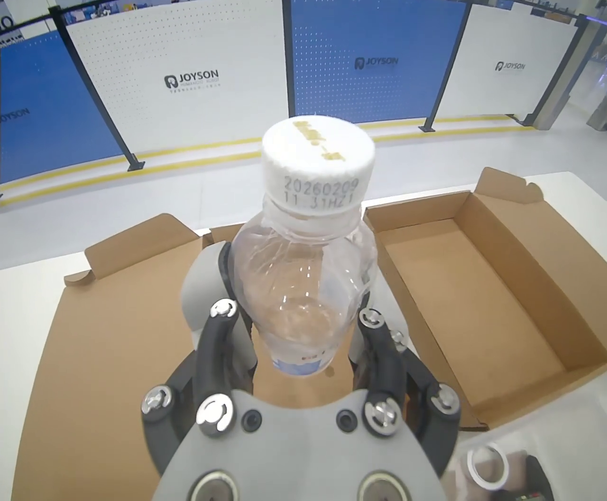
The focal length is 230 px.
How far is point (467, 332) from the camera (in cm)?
32.0
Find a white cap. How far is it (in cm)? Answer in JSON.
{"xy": [317, 161], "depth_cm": 6.6}
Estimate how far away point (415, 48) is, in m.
1.754
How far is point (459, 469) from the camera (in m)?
0.230
